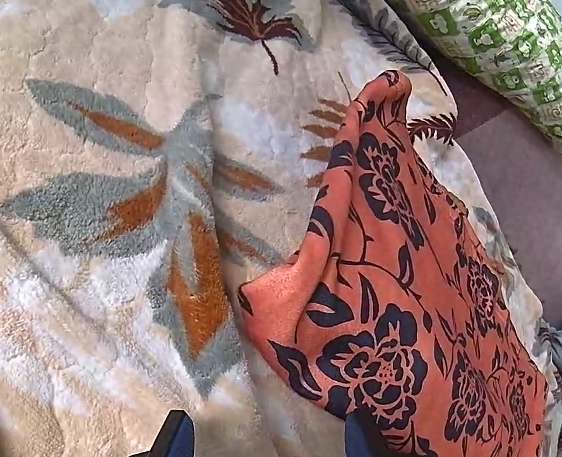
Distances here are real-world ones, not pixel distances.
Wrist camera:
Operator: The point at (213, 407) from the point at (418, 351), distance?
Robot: 128 mm
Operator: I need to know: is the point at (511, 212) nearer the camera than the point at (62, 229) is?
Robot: no
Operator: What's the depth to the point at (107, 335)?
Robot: 134 mm
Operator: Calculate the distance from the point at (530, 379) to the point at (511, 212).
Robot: 292 mm
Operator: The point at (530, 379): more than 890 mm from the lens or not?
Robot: no
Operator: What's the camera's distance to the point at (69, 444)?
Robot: 109 mm
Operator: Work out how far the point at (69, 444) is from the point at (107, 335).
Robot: 44 mm
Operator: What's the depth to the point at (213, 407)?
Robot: 142 mm
